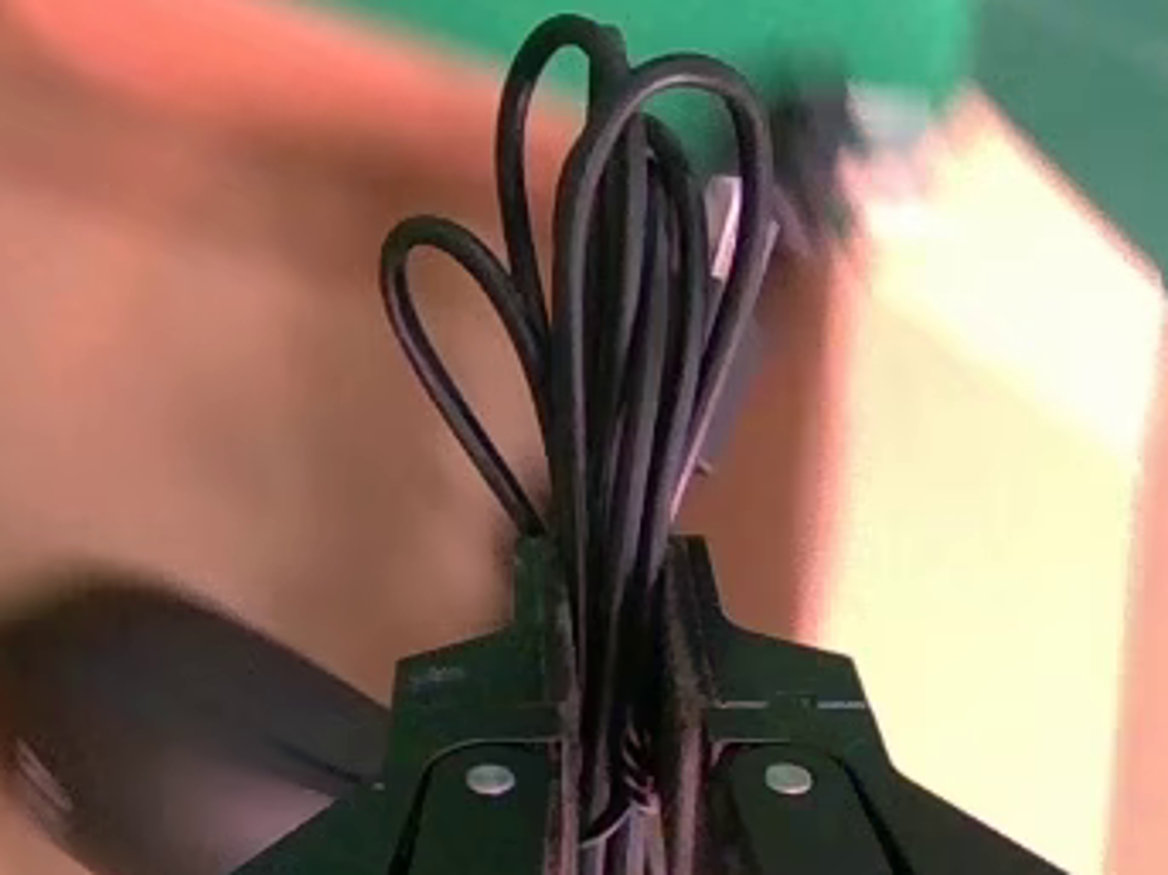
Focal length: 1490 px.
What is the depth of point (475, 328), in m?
0.32
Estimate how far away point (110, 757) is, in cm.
27.2
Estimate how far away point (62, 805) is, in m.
0.27
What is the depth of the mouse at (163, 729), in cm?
27.3
